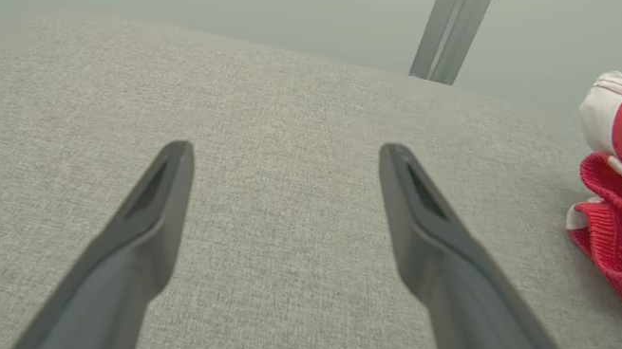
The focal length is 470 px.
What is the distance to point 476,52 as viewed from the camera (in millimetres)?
762

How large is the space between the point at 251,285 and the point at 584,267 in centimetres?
20.0

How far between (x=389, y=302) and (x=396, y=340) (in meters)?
0.021

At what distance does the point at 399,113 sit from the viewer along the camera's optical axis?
0.394 m

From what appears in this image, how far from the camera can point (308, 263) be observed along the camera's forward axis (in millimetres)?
249

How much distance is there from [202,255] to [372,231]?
0.322ft

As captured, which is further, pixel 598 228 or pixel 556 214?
pixel 556 214

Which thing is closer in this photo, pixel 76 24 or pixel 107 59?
pixel 107 59

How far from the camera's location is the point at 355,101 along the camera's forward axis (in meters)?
0.395

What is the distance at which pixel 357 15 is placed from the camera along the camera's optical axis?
0.743 m

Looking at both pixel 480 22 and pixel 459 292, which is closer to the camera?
pixel 459 292

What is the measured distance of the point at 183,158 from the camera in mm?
96

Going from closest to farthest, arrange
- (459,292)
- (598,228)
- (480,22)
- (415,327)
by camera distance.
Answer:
(459,292)
(415,327)
(598,228)
(480,22)

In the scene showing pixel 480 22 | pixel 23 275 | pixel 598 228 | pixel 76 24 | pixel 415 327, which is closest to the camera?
pixel 23 275

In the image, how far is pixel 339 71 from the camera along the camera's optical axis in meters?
0.448

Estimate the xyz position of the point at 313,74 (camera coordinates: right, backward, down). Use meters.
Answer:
(0.003, -0.429, -0.094)

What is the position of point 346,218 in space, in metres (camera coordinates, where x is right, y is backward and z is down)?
(0.020, -0.278, 0.025)

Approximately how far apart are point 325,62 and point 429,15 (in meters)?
0.353

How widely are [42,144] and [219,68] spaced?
16.9 centimetres

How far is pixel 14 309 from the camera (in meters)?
0.195

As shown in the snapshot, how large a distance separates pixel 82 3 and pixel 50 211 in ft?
2.153

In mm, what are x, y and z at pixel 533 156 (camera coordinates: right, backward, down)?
(176, -383, -15)

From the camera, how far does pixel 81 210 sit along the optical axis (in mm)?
241
